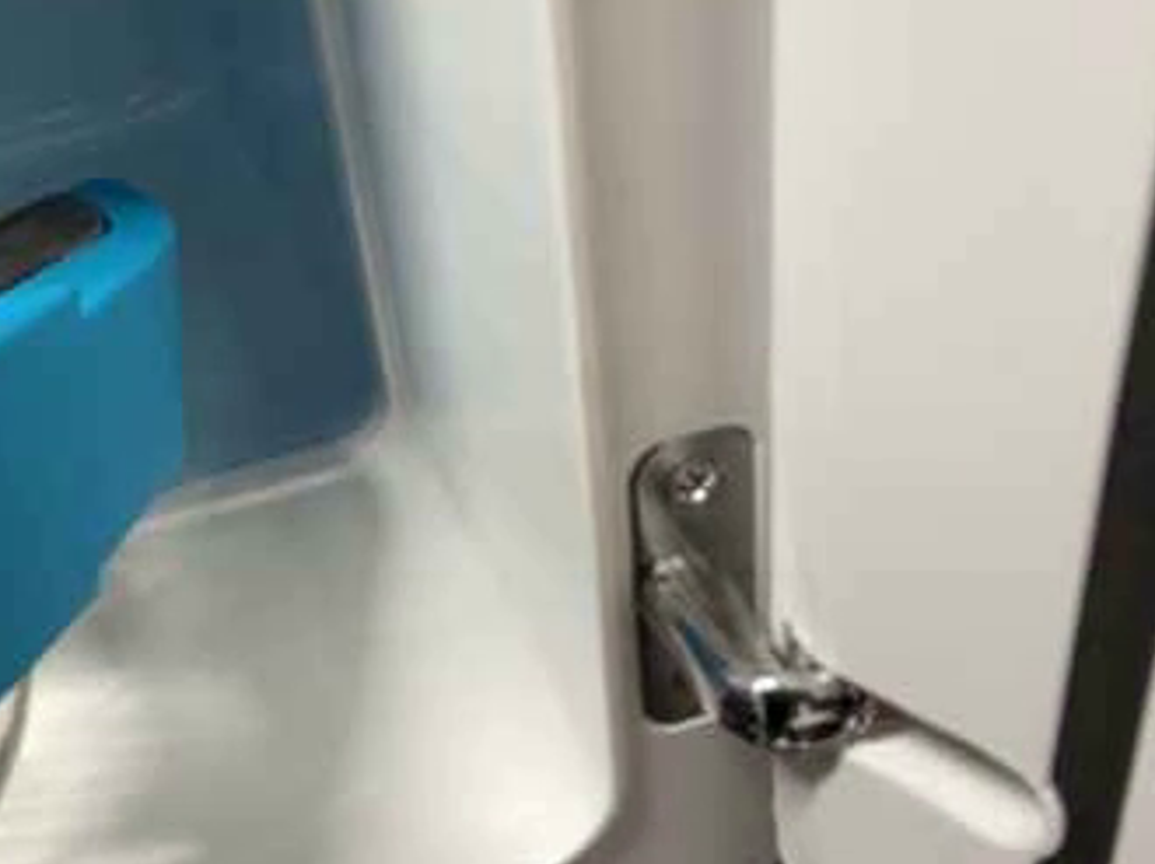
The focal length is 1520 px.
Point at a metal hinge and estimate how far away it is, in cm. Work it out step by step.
Location: (736, 669)
Opposite edges: (645, 458), (781, 750)
Size in pixels = √((781 − 645)² + (750 − 458)²) = 322 px
Actual size ≈ 2.8 cm
Distance = focal length × actual size ÷ size in pixels = 1520 × 2.8 ÷ 322 = 13.2 cm
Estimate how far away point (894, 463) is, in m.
0.117
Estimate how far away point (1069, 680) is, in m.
0.113
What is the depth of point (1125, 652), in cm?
10.8
